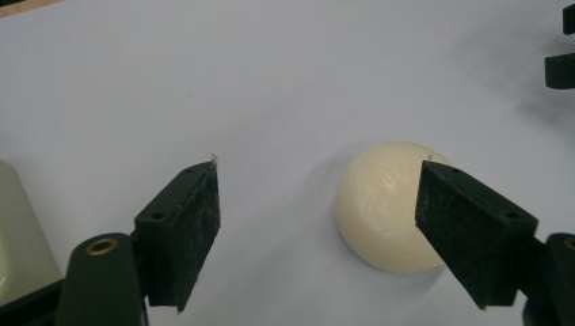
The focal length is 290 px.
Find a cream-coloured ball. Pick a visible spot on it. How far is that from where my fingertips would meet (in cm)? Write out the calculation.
Where the fingertips would meet: at (314, 180), depth ~ 11.2 cm
Cream-coloured ball: at (376, 197), depth ~ 13.7 cm
Forward = object depth - fingertip depth = 13.7 - 11.2 = 2.5 cm
Right of the fingertips ~ 3.2 cm
Down from the fingertips ~ 1.0 cm
Straight-line distance = sqrt(forward**2 + right**2 + down**2) = sqrt(2.5**2 + 3.2**2 + 1.0**2) = 4.2 cm
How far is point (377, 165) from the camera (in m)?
0.148
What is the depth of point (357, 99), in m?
0.224
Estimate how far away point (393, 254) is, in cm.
13.1
